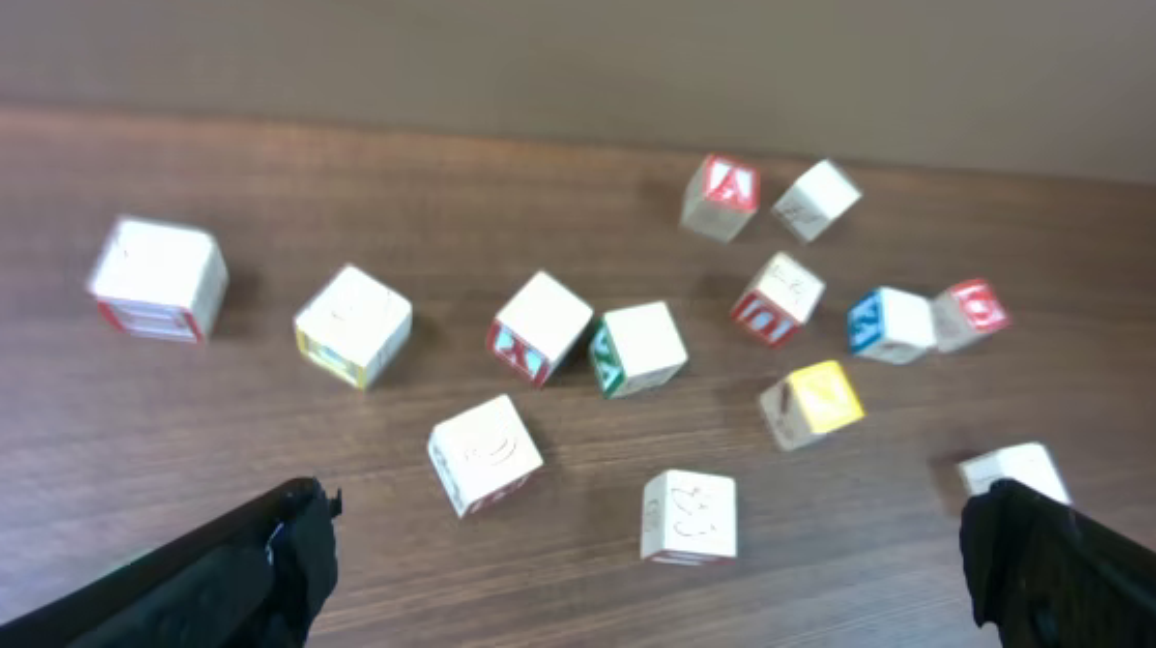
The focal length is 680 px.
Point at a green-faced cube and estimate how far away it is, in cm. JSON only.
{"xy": [641, 357], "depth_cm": 28.3}
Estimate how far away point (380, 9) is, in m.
0.27
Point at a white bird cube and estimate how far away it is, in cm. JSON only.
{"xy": [156, 284], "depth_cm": 23.1}
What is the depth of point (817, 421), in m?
0.30
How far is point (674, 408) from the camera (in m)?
0.31
